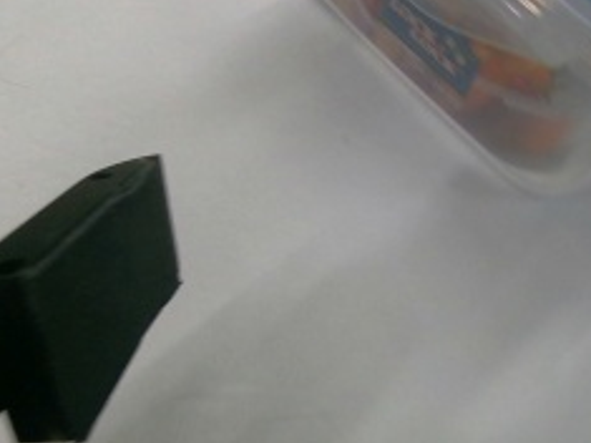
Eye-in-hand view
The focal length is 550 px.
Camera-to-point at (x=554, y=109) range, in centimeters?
12.1 cm

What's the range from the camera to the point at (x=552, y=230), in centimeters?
14.4 cm

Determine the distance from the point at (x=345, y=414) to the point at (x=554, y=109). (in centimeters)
8.5 cm

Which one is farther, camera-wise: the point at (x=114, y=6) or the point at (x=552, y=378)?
The point at (x=114, y=6)

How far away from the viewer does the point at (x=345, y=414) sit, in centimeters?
12.3 cm

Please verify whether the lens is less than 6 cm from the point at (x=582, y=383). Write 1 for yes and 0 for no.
0

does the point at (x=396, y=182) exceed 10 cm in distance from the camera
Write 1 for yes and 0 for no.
1

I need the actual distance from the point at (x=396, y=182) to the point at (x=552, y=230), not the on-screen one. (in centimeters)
4.5 cm

